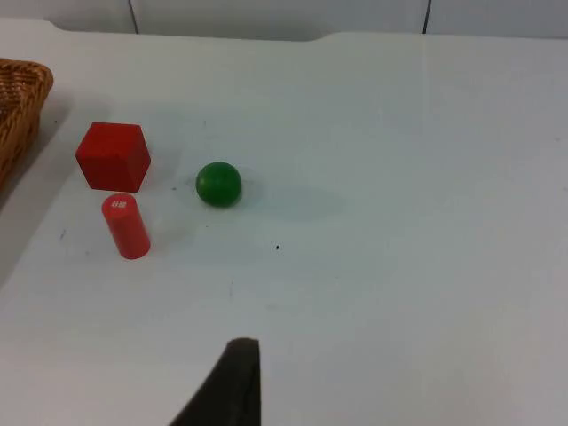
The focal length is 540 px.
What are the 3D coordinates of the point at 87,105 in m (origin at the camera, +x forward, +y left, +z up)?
(0.636, 0.228, 0.144)

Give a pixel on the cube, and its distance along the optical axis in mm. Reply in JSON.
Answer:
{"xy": [112, 156], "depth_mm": 506}

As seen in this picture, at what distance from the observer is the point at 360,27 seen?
0.727 metres

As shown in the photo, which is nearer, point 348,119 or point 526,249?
point 526,249

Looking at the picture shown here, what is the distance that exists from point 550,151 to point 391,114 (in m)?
0.169

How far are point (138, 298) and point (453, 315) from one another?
262 millimetres

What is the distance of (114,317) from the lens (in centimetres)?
44.9

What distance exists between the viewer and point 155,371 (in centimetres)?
41.7

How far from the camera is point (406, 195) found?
0.530 meters

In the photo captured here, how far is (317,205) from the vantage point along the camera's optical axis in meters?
0.524

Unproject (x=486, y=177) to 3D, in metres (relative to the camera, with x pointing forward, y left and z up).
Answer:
(0.542, -0.203, 0.050)

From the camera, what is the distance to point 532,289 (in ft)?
1.494

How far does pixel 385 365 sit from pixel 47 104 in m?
0.489

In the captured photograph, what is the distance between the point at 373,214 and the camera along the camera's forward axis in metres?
0.515

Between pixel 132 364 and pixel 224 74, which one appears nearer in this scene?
pixel 132 364

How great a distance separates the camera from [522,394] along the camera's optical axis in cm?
39.6

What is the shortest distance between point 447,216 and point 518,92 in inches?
8.78

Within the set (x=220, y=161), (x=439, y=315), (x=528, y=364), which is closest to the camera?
(x=528, y=364)
